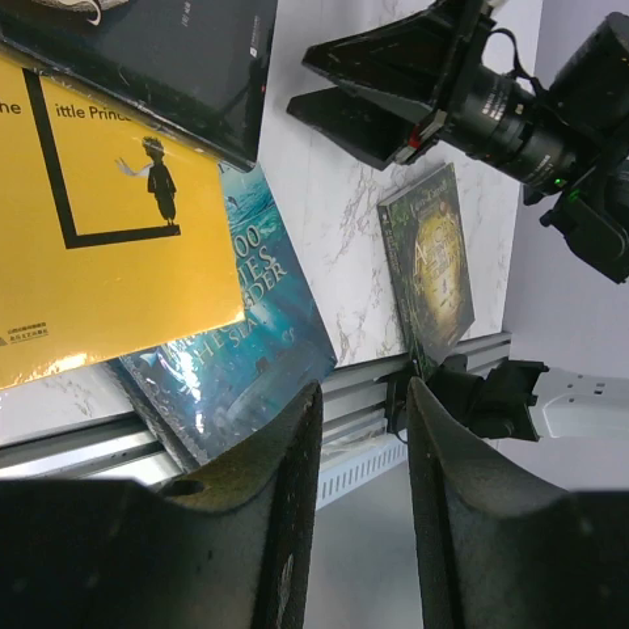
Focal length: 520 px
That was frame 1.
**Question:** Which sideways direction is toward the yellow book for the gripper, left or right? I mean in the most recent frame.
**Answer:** left

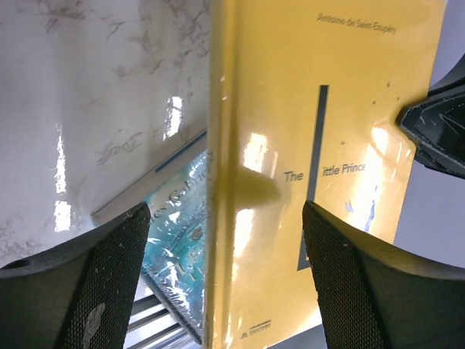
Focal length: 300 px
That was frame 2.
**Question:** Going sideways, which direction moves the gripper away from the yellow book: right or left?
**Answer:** left

